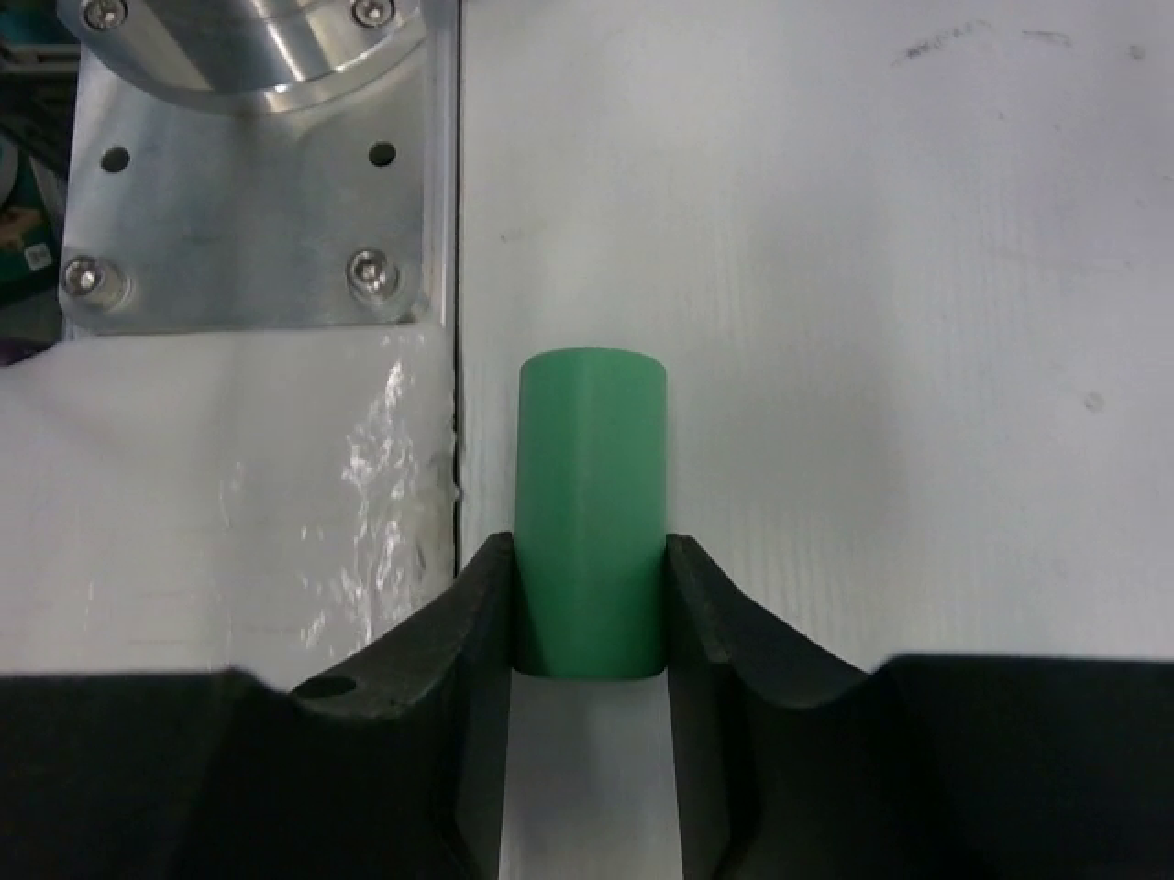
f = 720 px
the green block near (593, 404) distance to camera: 13.5 cm.
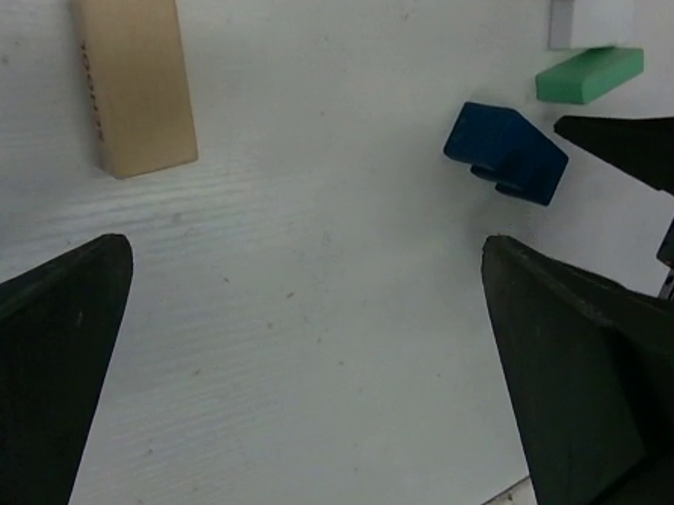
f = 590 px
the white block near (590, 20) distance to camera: 32.5 cm.
